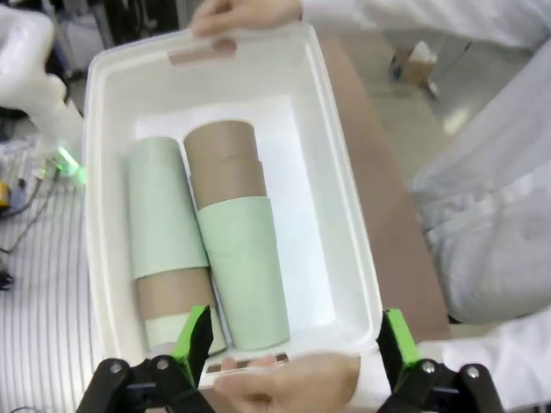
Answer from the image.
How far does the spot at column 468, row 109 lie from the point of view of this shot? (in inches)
81.9

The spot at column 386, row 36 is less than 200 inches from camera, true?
Yes.

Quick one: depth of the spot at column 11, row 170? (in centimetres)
71.7

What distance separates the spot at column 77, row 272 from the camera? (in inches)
24.3

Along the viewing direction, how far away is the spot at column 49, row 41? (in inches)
19.2

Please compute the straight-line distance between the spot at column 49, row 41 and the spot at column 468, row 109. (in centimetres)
259.1

